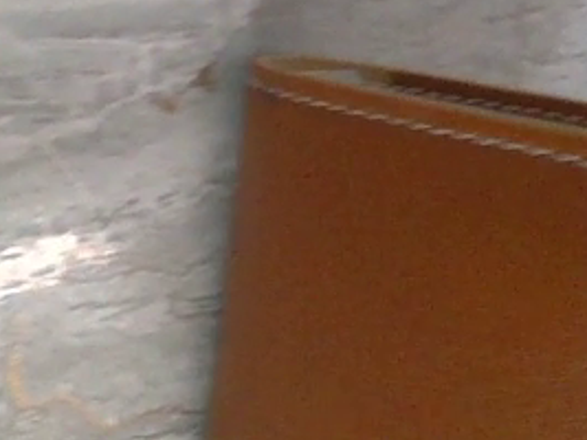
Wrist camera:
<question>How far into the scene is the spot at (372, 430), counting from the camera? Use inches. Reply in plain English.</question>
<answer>Looks like 5.1 inches.</answer>
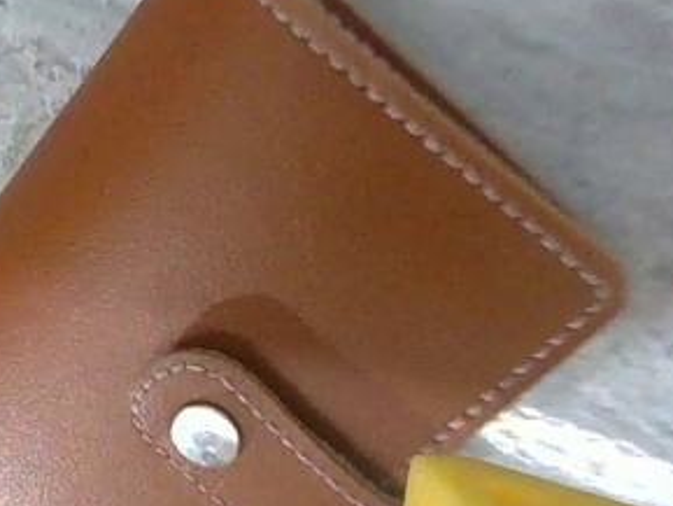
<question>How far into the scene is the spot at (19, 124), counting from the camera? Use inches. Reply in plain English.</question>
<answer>Looks like 5.9 inches.</answer>
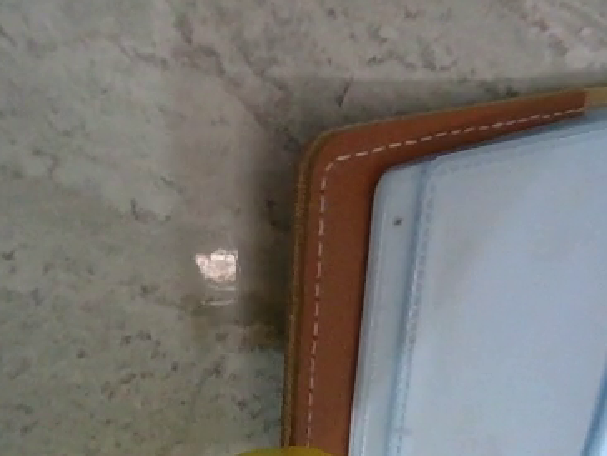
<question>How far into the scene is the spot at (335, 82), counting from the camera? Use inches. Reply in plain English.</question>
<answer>Looks like 3.3 inches.</answer>
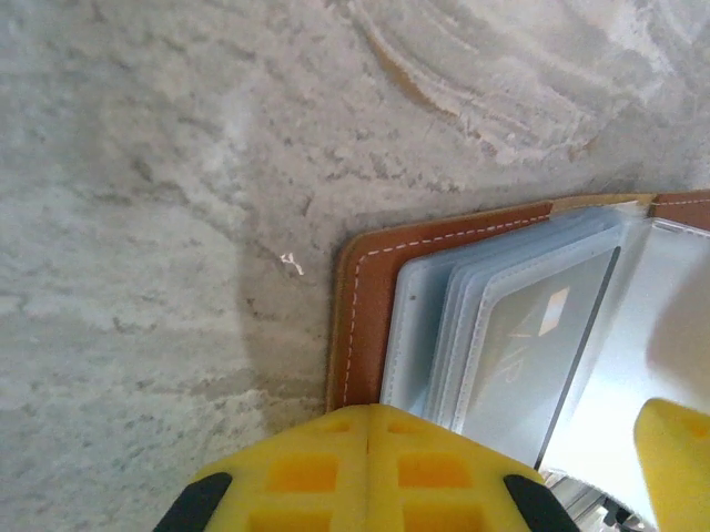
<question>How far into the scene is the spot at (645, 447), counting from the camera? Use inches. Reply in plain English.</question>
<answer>Looks like 4.3 inches.</answer>
